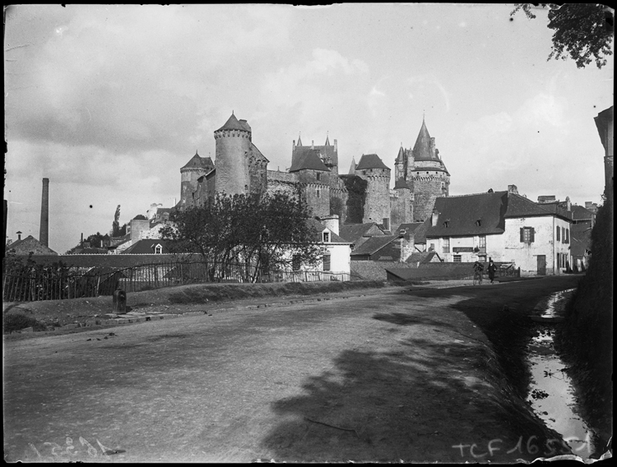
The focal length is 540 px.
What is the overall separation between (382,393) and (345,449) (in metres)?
1.79

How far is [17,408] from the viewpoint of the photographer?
17.2ft

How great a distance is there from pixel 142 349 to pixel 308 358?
2.60 m

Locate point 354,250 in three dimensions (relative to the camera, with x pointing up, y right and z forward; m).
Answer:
(-2.01, 5.53, 64.81)

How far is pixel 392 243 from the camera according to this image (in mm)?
62531

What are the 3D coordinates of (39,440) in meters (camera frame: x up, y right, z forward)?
(-1.72, -2.24, 4.52)

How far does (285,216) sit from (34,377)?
92.4ft

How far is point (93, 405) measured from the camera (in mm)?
5434

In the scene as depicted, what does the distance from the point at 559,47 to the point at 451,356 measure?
726cm

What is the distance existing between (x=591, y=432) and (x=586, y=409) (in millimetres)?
928

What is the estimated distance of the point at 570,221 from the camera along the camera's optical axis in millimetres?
58750

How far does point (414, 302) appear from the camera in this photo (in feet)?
56.5

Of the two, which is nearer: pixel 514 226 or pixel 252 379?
pixel 252 379

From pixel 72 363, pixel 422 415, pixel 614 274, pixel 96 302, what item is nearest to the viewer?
pixel 614 274

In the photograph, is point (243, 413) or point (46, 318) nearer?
point (243, 413)

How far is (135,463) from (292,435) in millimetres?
1442

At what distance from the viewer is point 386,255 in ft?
202

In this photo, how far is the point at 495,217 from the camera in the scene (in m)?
59.3

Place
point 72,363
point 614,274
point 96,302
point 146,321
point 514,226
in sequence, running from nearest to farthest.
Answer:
point 614,274, point 72,363, point 146,321, point 96,302, point 514,226

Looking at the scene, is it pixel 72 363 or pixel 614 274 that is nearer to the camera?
pixel 614 274

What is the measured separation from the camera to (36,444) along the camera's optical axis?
445 centimetres

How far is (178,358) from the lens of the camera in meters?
7.76

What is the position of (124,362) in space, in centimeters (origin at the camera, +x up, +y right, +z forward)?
(-175, -248, 736)
